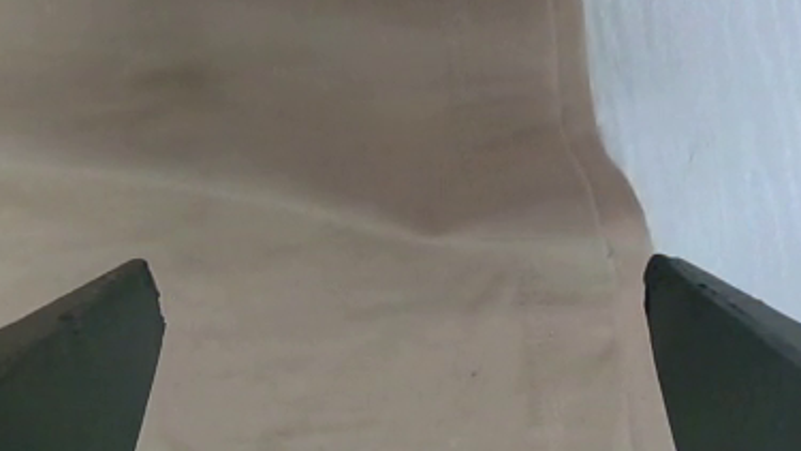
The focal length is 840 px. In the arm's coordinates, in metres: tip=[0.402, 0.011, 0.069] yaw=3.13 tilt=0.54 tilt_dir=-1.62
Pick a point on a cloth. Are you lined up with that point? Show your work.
Cloth: pixel (28, 60)
Where the gripper would land: (402, 177)
Error right in the image ≈ -0.085 m
Error up in the image ≈ 0.029 m
Image right, in the arm's axes = (cos(yaw), sin(yaw)) = (cos(3.13), sin(3.13)) = (-1.000, 0.012)
Image up, in the arm's axes = (-sin(yaw), cos(yaw)) = (-0.012, -1.000)
Move = error right × image right + error up × image up = -0.085 × (-1.000, 0.012) + 0.029 × (-0.012, -1.000) = (0.085, -0.030) m
New position = tip + move = (0.402, 0.011) + (0.085, -0.030) = (0.487, -0.019) m
Length of the move = √(0.085² + (-0.030)²) = 0.090 m
Lined up (within 0.02 m)? 0.090 ≥ 0.02, so no
